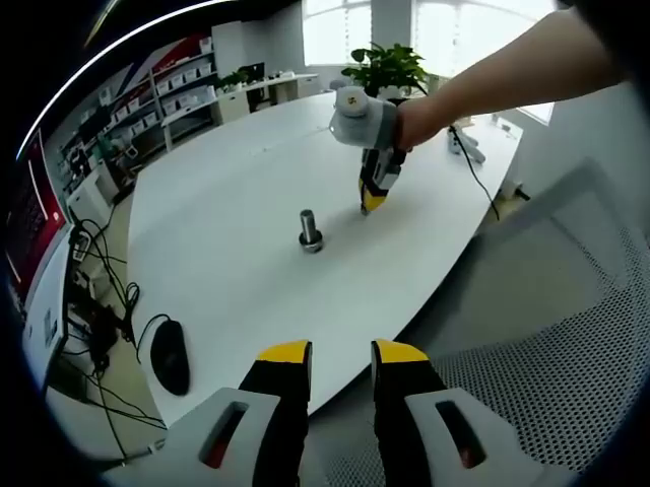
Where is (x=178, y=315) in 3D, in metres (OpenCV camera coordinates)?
(-0.252, 0.107, 0.259)

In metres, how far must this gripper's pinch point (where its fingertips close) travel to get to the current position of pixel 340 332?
0.138

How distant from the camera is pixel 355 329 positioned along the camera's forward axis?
253 mm

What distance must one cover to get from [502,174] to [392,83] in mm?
631

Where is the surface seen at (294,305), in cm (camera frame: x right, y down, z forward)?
(-5.8, 7.8, 27.5)

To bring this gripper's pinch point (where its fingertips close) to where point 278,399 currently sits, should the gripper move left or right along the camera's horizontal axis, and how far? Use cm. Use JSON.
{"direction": "left", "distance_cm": 1.8}

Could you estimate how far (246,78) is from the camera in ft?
7.687

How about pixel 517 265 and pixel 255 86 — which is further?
pixel 255 86

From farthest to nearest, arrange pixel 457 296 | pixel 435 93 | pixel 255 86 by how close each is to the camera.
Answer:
pixel 255 86, pixel 457 296, pixel 435 93

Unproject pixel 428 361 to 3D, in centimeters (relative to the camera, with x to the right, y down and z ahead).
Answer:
(4.0, 5.1, 7.9)

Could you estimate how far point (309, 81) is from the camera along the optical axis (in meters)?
2.589

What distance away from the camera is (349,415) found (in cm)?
18.8

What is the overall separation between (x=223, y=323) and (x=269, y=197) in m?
0.270

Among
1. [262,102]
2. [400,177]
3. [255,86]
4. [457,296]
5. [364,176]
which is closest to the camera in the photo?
[457,296]

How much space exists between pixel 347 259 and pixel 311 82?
3.480 metres

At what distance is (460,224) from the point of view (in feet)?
1.188

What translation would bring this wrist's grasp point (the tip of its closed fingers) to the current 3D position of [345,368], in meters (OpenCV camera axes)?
(0.012, 0.091, 0.098)

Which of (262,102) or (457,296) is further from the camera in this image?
(262,102)

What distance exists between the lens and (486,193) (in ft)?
1.358

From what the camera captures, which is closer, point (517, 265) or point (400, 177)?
point (517, 265)

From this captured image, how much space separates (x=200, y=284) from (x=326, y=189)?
0.303 metres

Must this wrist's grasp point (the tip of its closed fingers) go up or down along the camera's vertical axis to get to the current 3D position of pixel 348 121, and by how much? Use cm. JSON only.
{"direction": "up", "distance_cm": 19.0}

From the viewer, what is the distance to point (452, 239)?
33.9 centimetres

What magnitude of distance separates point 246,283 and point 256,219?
0.137 metres

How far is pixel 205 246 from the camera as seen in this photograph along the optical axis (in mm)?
347

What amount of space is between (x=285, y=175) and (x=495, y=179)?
1.901 feet

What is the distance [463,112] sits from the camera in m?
0.195
